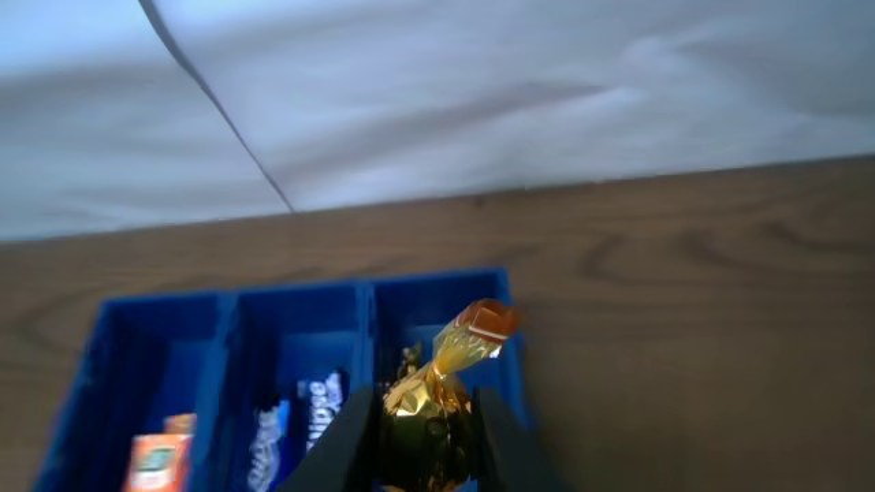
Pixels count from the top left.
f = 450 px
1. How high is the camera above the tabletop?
The camera is at 359mm.
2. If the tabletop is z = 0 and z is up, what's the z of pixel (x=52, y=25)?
It's 215mm up.
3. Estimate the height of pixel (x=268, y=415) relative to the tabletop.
It's 38mm up.
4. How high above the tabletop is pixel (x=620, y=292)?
Its height is 0mm.
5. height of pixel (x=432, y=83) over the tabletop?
Its height is 140mm.
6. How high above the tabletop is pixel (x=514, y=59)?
Its height is 153mm.
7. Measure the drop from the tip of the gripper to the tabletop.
I'd estimate 259mm.
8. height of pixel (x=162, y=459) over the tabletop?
Its height is 50mm.
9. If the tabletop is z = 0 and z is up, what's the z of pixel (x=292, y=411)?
Its height is 37mm.
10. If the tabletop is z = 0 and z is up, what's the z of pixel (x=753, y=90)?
Its height is 99mm.
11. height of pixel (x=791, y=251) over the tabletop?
It's 0mm up.
